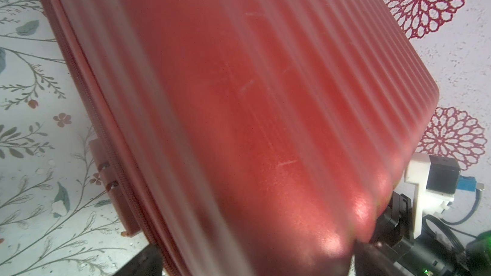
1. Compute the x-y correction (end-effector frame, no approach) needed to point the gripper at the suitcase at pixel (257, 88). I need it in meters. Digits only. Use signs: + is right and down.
-0.002, -0.067
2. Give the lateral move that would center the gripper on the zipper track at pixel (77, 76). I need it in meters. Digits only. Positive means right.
-0.091
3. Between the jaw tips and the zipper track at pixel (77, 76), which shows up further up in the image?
The zipper track at pixel (77, 76)
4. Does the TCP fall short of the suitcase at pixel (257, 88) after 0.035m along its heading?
Nope
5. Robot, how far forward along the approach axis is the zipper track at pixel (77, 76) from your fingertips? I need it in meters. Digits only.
0.039
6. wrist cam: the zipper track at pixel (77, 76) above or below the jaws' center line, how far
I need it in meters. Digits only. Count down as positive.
-0.069
